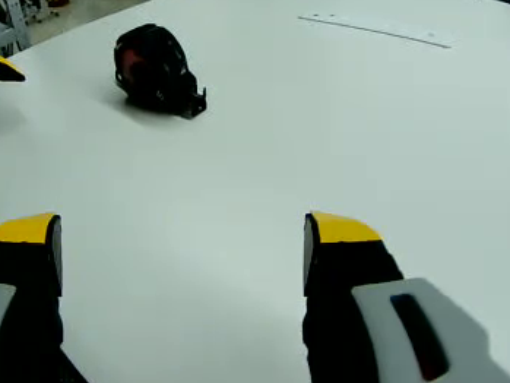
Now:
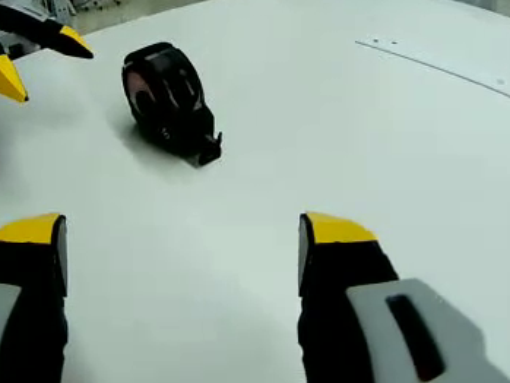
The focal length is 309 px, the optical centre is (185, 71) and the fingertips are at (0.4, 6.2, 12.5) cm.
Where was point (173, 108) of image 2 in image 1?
[165, 73]
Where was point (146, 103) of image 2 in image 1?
[142, 71]
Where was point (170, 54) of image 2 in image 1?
[157, 31]
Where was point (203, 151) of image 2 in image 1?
[192, 104]
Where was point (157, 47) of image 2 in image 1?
[144, 27]
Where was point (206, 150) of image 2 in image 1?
[194, 103]
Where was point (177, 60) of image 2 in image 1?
[164, 34]
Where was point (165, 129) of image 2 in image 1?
[159, 91]
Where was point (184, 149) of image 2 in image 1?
[176, 106]
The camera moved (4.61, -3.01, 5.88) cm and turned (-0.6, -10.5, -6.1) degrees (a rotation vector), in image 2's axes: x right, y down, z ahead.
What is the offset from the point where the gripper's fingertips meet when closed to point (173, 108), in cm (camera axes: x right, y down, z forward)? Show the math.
In image 1: (165, 73)
Lens distortion: small
Without the rotation = (165, 73) rotated by (0.6, 10.5, 6.1) degrees = (222, 71)
Parallax in x = 222 − 173 = 49 px
Pixels from centre = 222 − 185 = 37 px
Depth = (focal length × move right − pixels from centre × move ahead) / parallax = (309 × 4.61 − 37 × 5.88) / 49 = (1424.49 − 217.56) / 49 = 1206.93 / 49 = 24.6 cm
Right of the camera = (x − centre x) × depth / focal length = (173 − 185) × 24.6 / 309 = -1.0 cm
Down from the camera = (y − centre y) × depth / focal length = (108 − 71) × 24.6 / 309 = 2.9 cm
From the fingertips = (right, down, depth) − fingertips = (-1.0, 2.9, 24.6) − (0.4, 6.2, 12.5) = (-1.4, -3.3, 12.1) cm
Between the fingers? no
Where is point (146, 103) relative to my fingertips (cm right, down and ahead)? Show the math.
In image 1: (142, 71)
Lens distortion: small
Without the rotation = (142, 71) rotated by (0.6, 10.5, 6.1) degrees = (199, 66)
Parallax in x = 199 − 146 = 53 px
Pixels from centre = 199 − 185 = 14 px
Depth = (focal length × move right − pixels from centre × move ahead) / parallax = (309 × 4.61 − 14 × 5.88) / 53 = (1424.49 − 82.32) / 53 = 1342.17 / 53 = 25.3 cm
Right of the camera = (x − centre x) × depth / focal length = (146 − 185) × 25.3 / 309 = -3.2 cm
Down from the camera = (y − centre y) × depth / focal length = (103 − 71) × 25.3 / 309 = 2.6 cm
From the fingertips = (right, down, depth) − fingertips = (-3.2, 2.6, 25.3) − (0.4, 6.2, 12.5) = (-3.6, -3.6, 12.8) cm
Between the fingers? no
